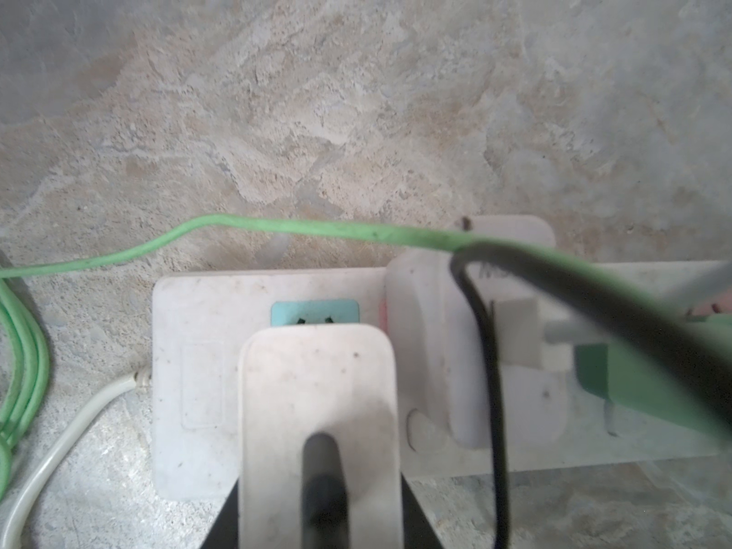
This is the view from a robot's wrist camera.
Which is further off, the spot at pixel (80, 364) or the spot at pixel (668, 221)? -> spot at pixel (668, 221)
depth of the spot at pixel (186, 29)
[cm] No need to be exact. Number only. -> 15
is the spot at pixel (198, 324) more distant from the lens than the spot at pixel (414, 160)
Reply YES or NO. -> NO.
